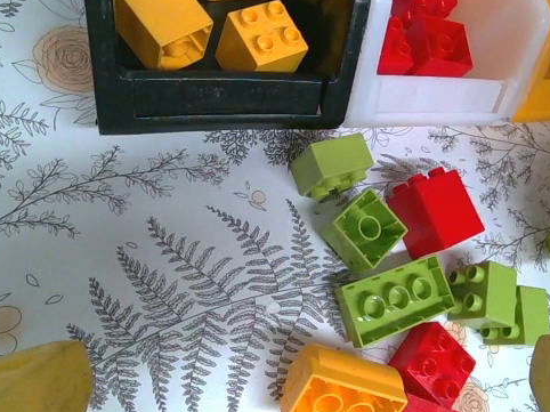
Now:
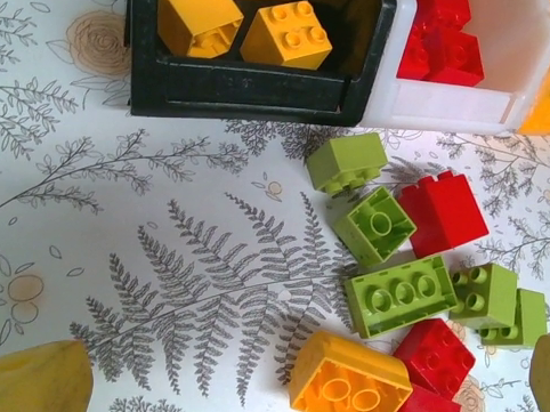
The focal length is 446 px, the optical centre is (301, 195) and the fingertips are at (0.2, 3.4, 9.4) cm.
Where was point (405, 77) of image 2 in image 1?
[387, 72]
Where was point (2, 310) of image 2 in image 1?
out of view
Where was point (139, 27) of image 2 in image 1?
[97, 44]
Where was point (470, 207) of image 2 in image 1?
[464, 203]
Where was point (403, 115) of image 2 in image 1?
[388, 113]
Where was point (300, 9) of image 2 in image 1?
[272, 10]
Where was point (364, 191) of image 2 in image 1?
[353, 193]
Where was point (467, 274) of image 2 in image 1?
[464, 273]
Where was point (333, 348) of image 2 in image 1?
[322, 363]
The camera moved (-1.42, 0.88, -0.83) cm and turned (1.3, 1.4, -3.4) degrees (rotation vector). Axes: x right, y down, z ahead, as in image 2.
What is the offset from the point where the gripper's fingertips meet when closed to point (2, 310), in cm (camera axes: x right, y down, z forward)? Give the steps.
In image 1: out of view, so can't triangulate
Estimated depth ≈ 18.0 cm
Right of the camera = (x − centre x) × depth ÷ focal length = (2 − 301) × 18.0 ÷ 446 = -12.1 cm
Down from the camera = (y − centre y) × depth ÷ focal length = (310 − 195) × 18.0 ÷ 446 = 4.6 cm
Offset = (right, down, depth) − fingertips = (-12.1, 4.6, 18.0) − (0.2, 3.4, 9.4) = (-12.3, 1.2, 8.6) cm
Between the fingers? no
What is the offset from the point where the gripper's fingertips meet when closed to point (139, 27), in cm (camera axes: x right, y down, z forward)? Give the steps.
In image 1: (97, 44)
Lens distortion: small
Without the rotation = (97, 44) rotated by (-1.3, -1.4, 3.4) degrees = (94, 41)
Disparity in x = 94 − 139 = -45 px
Pixels from centre = 94 − 301 = -207 px
Depth = (focal length × move right − pixels from centre × move ahead) ÷ disparity = (446 × (-1.42) − (-207) × (-0.83)) ÷ (-45) = (-633.32 − 171.81) ÷ (-45) = -805.13 ÷ (-45) = 17.9 cm
Right of the camera = (x − centre x) × depth ÷ focal length = (139 − 301) × 17.9 ÷ 446 = -6.5 cm
Down from the camera = (y − centre y) × depth ÷ focal length = (27 − 195) × 17.9 ÷ 446 = -6.7 cm
Offset = (right, down, depth) − fingertips = (-6.5, -6.7, 17.9) − (0.2, 3.4, 9.4) = (-6.7, -10.1, 8.5) cm
Between the fingers? no
